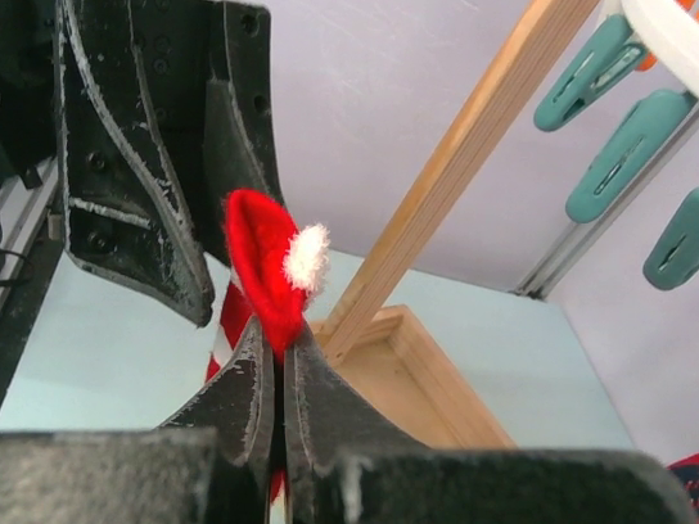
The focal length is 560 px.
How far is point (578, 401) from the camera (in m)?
0.70
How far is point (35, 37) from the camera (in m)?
0.26
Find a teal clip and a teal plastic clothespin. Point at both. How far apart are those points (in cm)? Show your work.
Teal clip: at (655, 116), depth ≈ 20.8 cm
Teal plastic clothespin: at (610, 55), depth ≈ 25.5 cm
Offset across the image ≈ 4.2 cm
Depth offset = 25.5 - 20.8 = 4.7 cm
Straight-line distance = √(offset across the image² + depth offset²) = √(4.2² + 4.7²) = 6.3 cm
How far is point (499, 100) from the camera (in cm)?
39.1
